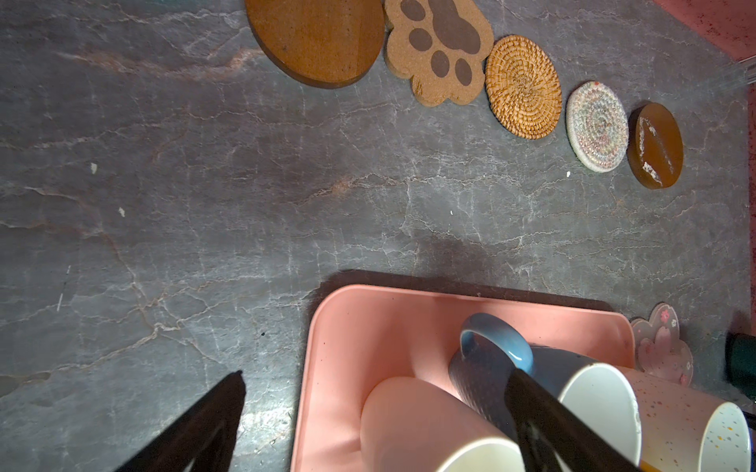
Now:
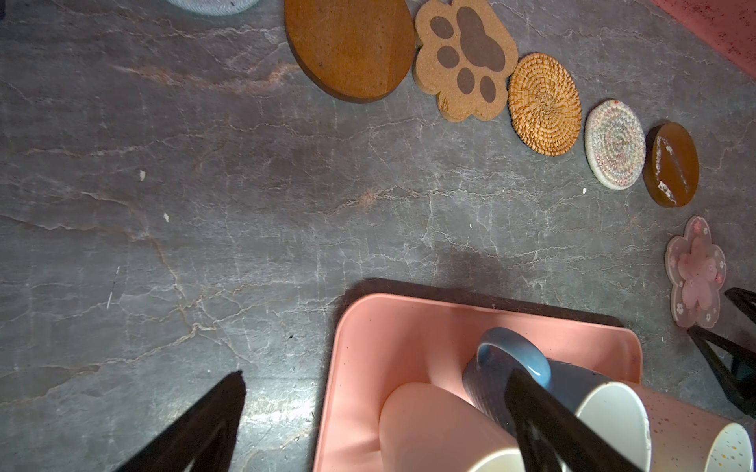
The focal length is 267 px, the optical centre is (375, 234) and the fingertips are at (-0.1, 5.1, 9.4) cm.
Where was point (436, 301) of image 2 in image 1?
[418, 291]
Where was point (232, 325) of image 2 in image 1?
[197, 323]
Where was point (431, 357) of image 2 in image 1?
[415, 349]
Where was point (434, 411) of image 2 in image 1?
[418, 405]
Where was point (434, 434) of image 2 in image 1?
[412, 427]
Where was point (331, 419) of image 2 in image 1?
[308, 420]
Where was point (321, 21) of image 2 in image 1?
[284, 3]
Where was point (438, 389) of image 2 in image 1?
[422, 383]
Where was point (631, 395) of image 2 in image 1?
[619, 378]
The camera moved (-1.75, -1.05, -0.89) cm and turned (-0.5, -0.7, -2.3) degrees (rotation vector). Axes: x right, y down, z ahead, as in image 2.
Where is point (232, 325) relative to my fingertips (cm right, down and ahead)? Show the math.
In image 1: (197, 323)
Lens distortion: small
With the camera's turn undone = (197, 323) rotated by (0.5, 0.7, 2.3) degrees = (199, 313)
Parallax in x = 199 - 232 = -33 px
Pixels from centre = 199 - 375 = -176 px
Depth = (focal length × move right - pixels from centre × move ahead) / parallax = (267 × (-1.75) - (-176) × (-0.89)) / (-33) = (-467.25 - 156.64) / (-33) = -623.89 / (-33) = 18.9 cm
Right of the camera ≈ -10.2 cm
Down from the camera ≈ 6.0 cm
Offset = (right, down, depth) - fingertips = (-10.2, 6.0, 18.9) - (-0.1, 5.1, 9.4) = (-10.1, 0.9, 9.5) cm
Would closing now pinch that exact spot? no
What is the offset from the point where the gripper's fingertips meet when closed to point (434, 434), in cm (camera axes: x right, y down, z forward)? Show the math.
In image 1: (412, 427)
Lens distortion: small
With the camera's turn undone = (412, 427) rotated by (0.5, 0.7, 2.3) degrees = (407, 425)
Parallax in x = 407 - 434 = -27 px
Pixels from centre = 407 - 375 = 32 px
Depth = (focal length × move right - pixels from centre × move ahead) / parallax = (267 × (-1.75) - 32 × (-0.89)) / (-27) = (-467.25 - (-28.48)) / (-27) = -438.77 / (-27) = 16.3 cm
Right of the camera ≈ 3.6 cm
Down from the camera ≈ 11.5 cm
Offset = (right, down, depth) - fingertips = (3.6, 11.5, 16.3) - (-0.1, 5.1, 9.4) = (3.7, 6.4, 6.9) cm
Would closing now pinch that exact spot? no
